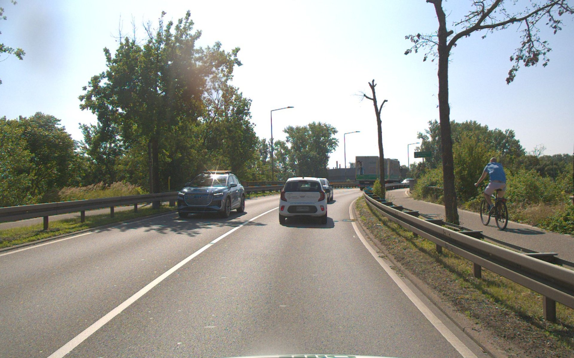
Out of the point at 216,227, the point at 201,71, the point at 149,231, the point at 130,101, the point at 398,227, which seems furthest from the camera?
the point at 201,71

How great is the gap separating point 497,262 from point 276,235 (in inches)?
306

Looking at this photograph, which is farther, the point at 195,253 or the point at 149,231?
the point at 149,231

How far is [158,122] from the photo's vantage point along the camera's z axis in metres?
21.8

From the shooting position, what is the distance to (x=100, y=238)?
11771 millimetres

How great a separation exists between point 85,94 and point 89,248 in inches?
480

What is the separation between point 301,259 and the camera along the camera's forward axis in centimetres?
894

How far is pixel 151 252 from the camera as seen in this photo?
9.61 metres

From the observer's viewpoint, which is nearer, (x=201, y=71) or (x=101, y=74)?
(x=101, y=74)

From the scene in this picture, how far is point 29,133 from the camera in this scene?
85.5 ft

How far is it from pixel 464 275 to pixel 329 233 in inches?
255

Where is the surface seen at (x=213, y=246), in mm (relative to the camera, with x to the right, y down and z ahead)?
(-1704, 1464, 10475)

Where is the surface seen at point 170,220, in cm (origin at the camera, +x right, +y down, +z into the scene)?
(-413, 146, 1644)

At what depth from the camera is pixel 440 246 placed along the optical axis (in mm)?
8815

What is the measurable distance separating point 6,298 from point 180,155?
3347 cm

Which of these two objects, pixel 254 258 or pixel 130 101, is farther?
pixel 130 101

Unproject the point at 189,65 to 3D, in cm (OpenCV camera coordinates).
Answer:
(-460, -472, 2160)

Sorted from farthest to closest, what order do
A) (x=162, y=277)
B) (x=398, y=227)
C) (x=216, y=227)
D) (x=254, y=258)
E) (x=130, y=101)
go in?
(x=130, y=101) > (x=216, y=227) > (x=398, y=227) > (x=254, y=258) > (x=162, y=277)

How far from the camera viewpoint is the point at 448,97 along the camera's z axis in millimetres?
9877

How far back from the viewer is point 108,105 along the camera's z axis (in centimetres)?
2268

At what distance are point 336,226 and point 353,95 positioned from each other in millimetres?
8714

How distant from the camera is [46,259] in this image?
8634 mm

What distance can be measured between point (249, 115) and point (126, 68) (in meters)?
26.0
